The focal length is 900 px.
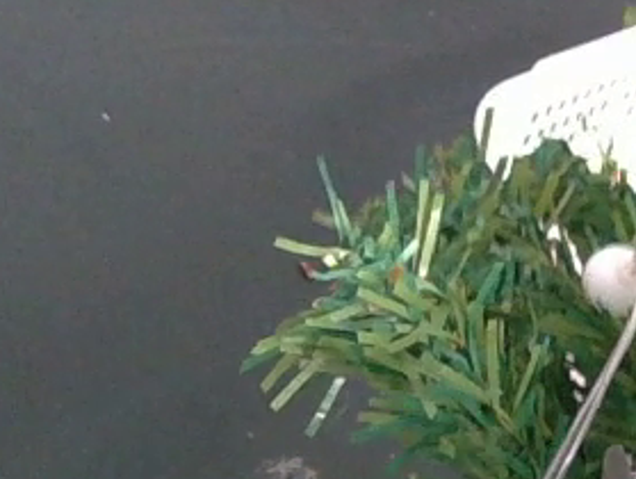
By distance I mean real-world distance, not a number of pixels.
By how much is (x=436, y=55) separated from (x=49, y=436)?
1.052 feet

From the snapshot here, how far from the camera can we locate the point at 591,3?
2.096 ft

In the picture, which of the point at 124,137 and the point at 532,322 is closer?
the point at 532,322

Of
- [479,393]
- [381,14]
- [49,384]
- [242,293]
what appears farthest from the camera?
[381,14]

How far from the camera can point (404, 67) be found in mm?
543

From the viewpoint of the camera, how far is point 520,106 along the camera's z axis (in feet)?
1.300

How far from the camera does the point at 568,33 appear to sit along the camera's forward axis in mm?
610

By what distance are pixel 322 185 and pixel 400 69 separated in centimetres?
11.0

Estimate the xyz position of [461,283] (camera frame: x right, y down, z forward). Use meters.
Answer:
(0.025, 0.008, 0.156)

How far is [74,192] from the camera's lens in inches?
17.10

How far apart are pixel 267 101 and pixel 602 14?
289 millimetres

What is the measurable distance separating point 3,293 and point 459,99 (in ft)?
0.919

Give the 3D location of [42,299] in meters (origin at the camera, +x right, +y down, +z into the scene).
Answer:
(-0.114, 0.025, 0.400)

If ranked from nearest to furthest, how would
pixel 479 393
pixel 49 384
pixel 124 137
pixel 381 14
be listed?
pixel 479 393 < pixel 49 384 < pixel 124 137 < pixel 381 14

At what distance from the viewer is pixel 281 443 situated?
0.389m

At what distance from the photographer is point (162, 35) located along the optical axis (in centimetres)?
50.3

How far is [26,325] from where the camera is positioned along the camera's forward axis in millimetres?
392

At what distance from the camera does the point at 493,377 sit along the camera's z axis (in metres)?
0.152

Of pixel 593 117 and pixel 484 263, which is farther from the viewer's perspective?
pixel 593 117

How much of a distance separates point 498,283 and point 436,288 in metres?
0.015

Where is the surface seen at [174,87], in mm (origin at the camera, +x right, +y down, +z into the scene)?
(-74, -80, 485)

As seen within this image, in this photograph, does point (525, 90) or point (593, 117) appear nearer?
point (525, 90)

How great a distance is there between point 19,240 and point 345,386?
15.6cm
